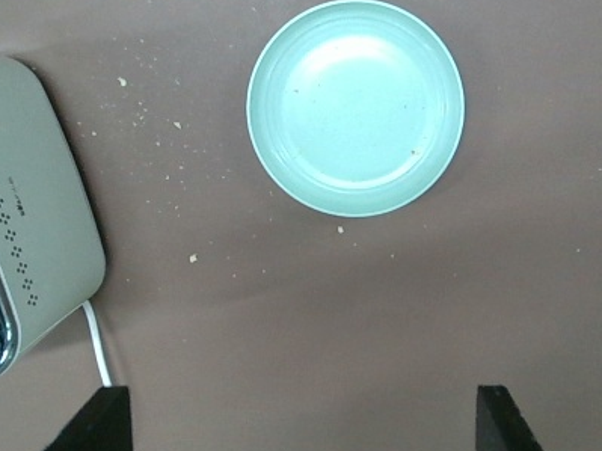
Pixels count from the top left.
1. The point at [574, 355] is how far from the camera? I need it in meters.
Around 0.594m.
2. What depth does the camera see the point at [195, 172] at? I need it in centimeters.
I'd estimate 57.8cm.
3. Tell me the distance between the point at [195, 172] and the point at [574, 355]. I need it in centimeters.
It's about 42.7cm.
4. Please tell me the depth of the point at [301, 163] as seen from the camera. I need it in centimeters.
I'd estimate 55.9cm.
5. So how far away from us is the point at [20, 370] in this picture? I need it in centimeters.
Somewhere near 65.0cm.
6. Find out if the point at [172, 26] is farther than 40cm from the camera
Yes.
